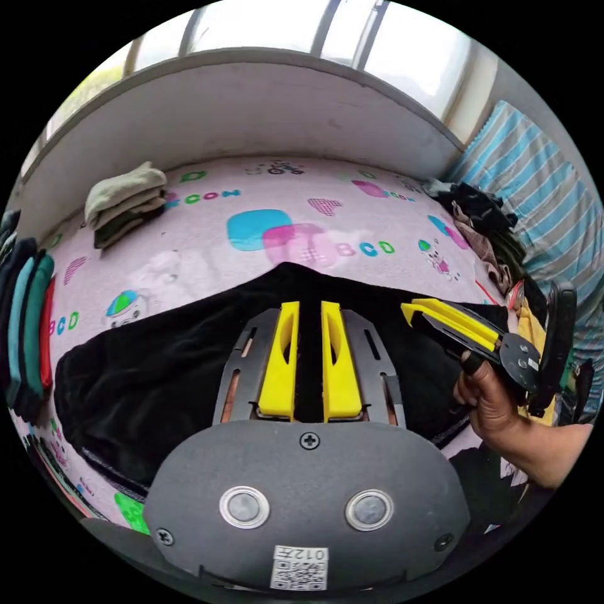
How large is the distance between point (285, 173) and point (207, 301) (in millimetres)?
517

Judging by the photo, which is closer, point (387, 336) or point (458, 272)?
point (387, 336)

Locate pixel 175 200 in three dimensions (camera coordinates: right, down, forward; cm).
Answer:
(-34.5, -28.2, 34.7)

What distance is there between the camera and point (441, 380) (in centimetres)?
22.6

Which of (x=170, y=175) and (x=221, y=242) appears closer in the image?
(x=221, y=242)

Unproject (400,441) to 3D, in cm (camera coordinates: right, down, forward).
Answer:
(3.2, 4.5, 4.3)

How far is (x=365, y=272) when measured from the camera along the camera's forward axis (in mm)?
325

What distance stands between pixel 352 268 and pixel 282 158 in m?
0.619

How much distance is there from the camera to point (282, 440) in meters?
0.046

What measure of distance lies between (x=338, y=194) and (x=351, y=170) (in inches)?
12.62

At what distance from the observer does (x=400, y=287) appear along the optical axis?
1.067 feet

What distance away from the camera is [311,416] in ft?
0.582

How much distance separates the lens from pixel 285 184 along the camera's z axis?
1.472ft

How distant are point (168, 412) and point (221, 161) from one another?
2.551 ft

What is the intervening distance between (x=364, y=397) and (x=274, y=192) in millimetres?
498

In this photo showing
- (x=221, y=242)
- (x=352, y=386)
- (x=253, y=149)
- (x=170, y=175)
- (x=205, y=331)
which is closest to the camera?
(x=352, y=386)

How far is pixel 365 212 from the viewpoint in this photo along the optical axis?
44.3 cm

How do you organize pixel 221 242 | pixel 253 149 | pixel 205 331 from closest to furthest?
pixel 205 331
pixel 221 242
pixel 253 149

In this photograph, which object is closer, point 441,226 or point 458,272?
point 458,272

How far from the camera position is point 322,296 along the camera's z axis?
25.3 centimetres

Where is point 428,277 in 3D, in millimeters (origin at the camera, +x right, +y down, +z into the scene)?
(297, -68, 365)

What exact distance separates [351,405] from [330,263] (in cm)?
28.2

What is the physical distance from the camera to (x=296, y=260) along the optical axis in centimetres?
30.7
